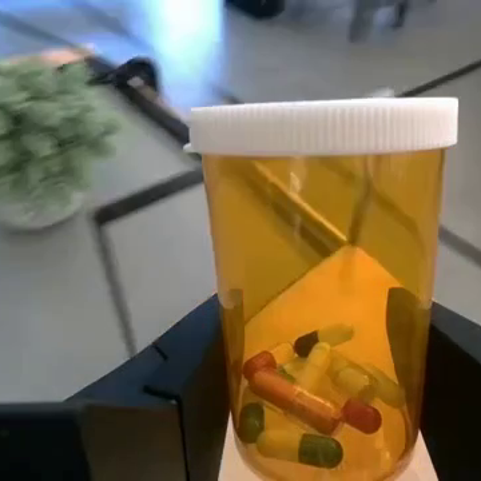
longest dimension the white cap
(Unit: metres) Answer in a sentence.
The span of the white cap along its longest direction is 0.041 m.
